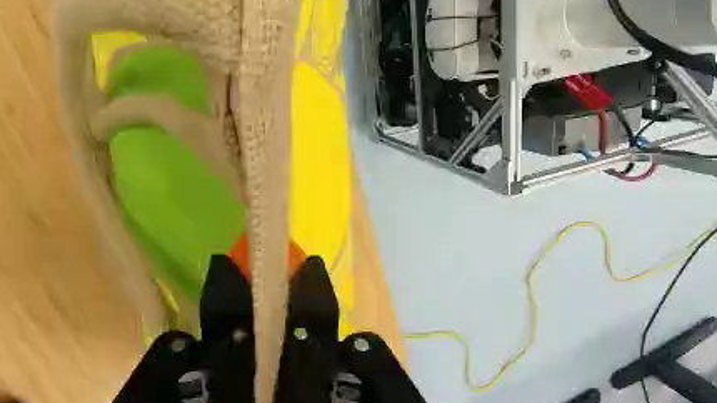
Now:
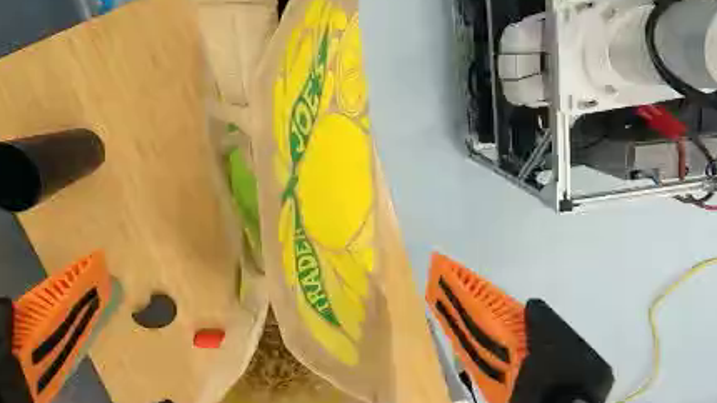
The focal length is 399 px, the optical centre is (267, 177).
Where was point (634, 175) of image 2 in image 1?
[561, 151]
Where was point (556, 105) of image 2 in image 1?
[510, 73]
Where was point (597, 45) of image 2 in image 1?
[554, 2]
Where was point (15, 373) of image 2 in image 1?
on the gripper
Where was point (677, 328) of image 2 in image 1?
[549, 290]
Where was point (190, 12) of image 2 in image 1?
out of view
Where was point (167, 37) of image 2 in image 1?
out of view
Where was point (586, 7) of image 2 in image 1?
out of view
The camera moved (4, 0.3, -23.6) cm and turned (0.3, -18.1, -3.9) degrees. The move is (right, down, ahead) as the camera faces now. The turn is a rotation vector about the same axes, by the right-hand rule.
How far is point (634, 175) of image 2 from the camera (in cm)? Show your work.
Match in image 1: (561, 151)
Lens distortion: small
Without the rotation = (561, 151) rotated by (-0.3, 18.1, 3.9) degrees = (828, 177)
Disparity in x = 828 − 634 = 194 px
Pixels from centre = 828 − 267 = 561 px
Depth = (focal length × move right − pixels from centre × move ahead) / disparity = (399 × 4 − 561 × (-23.6)) / 194 = (1596 − (-13239.6)) / 194 = 14835.6 / 194 = 76.5 cm
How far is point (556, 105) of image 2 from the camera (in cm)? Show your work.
Match in image 1: (510, 73)
Lens distortion: small
Without the rotation = (510, 73) rotated by (-0.3, 18.1, 3.9) degrees = (742, 70)
Disparity in x = 742 − 556 = 186 px
Pixels from centre = 742 − 267 = 475 px
Depth = (focal length × move right − pixels from centre × move ahead) / disparity = (399 × 4 − 475 × (-23.6)) / 186 = (1596 − (-11210)) / 186 = 12806 / 186 = 68.8 cm
